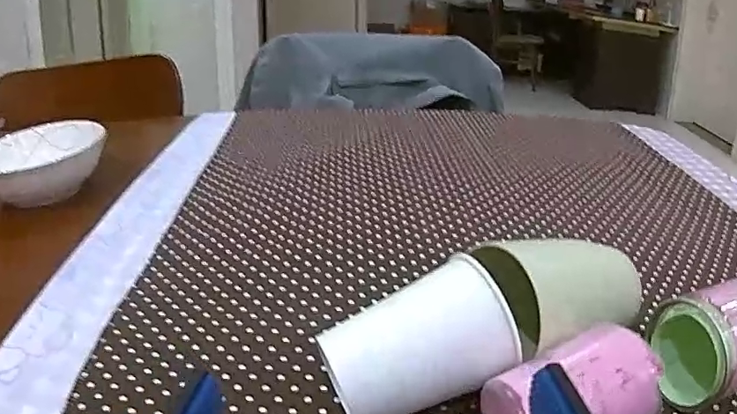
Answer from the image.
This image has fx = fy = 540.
Jaw opening for the cup @ [444, 333] (m)? Answer: roughly 0.059 m
How long is the cup @ [444, 333] in actual size (m)? Answer: roughly 0.091 m
